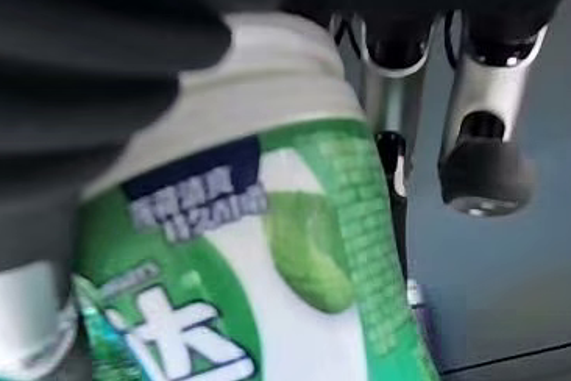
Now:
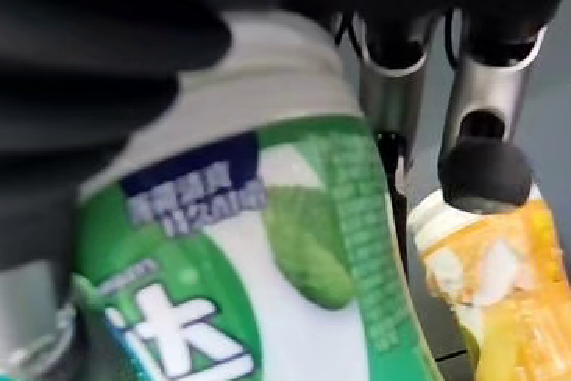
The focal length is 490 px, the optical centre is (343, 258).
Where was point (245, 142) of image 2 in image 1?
moved
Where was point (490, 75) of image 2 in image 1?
on the gripper
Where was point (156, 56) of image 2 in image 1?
on the gripper
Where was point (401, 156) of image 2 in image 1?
on the gripper
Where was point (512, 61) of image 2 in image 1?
on the gripper
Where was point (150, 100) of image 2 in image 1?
on the gripper
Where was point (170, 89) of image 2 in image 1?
on the gripper
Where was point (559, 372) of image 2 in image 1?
out of view
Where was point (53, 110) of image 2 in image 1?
on the gripper
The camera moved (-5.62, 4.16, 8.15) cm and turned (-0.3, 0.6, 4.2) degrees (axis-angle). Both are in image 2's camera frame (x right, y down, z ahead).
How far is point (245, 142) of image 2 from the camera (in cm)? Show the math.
Match in image 1: it moved, so can't triangulate
Depth by eye: about 6.9 cm
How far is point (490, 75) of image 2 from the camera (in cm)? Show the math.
Match in image 1: it moves with the camera, so can't triangulate
Depth by eye: about 11.1 cm
